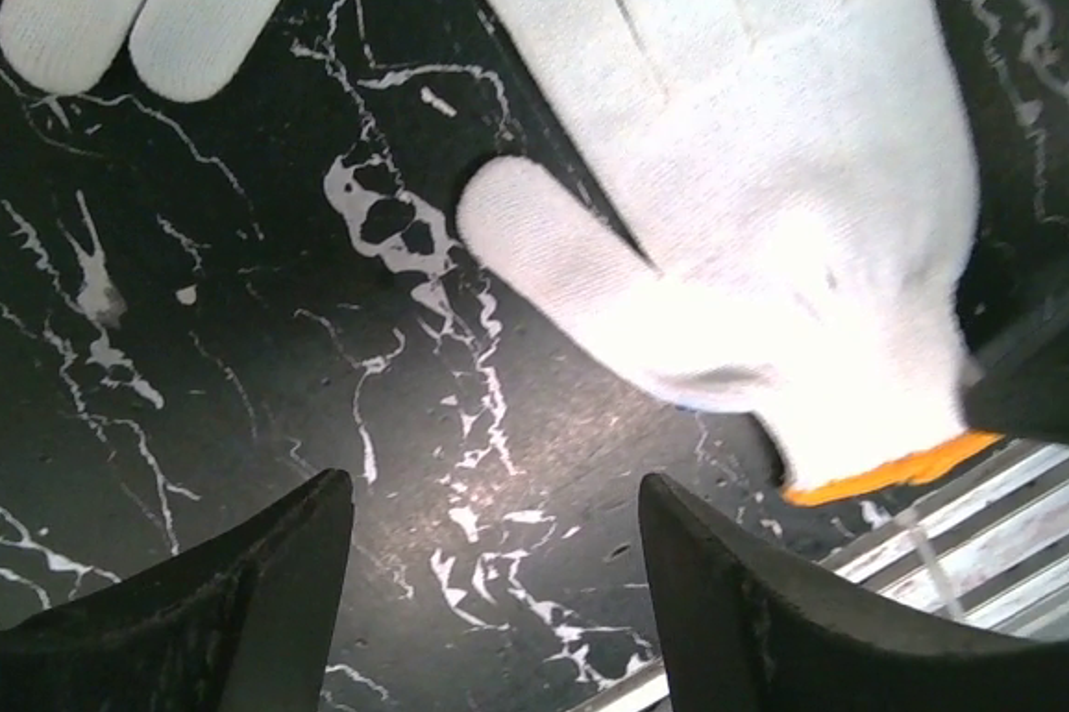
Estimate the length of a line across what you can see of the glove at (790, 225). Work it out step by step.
Physical span ≈ 16.2 cm
Opposite edges: (459, 225), (975, 225)
Apparent span = 975 - 459 = 516 px
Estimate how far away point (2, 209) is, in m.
0.200
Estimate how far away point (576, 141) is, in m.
0.206
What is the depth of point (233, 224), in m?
0.207
